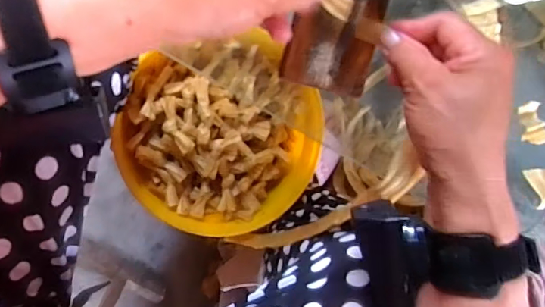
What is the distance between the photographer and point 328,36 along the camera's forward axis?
0.314 metres

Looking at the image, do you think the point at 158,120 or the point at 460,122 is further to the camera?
the point at 158,120

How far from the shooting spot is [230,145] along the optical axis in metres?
0.543

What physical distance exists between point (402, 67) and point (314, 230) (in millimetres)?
211

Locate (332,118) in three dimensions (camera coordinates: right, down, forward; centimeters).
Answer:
(9.8, -6.1, 78.1)

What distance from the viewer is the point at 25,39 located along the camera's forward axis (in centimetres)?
19.6

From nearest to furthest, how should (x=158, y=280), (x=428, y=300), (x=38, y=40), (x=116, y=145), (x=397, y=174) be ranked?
(x=38, y=40) < (x=428, y=300) < (x=397, y=174) < (x=116, y=145) < (x=158, y=280)

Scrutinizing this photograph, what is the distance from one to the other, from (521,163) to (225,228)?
0.684m

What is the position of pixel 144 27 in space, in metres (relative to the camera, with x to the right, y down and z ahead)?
(-0.066, -0.065, 0.223)

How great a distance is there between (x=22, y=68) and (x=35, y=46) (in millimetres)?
12

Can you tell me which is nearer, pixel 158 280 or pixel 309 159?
pixel 309 159

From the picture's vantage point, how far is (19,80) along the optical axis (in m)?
0.204

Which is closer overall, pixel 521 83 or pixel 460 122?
pixel 460 122

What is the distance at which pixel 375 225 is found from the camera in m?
0.317

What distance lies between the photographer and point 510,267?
28.5 cm

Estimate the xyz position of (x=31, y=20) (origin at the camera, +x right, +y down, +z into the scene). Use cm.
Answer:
(-11.3, -6.2, 19.7)

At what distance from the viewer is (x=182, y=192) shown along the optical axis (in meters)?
0.577

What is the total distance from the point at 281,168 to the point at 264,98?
0.314 feet

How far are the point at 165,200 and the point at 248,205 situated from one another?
106 millimetres

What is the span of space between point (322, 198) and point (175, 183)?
0.586ft

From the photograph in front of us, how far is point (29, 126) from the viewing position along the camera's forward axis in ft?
0.900

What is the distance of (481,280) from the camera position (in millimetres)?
282

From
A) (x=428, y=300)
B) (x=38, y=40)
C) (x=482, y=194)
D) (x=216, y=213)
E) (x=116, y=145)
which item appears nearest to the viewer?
(x=38, y=40)
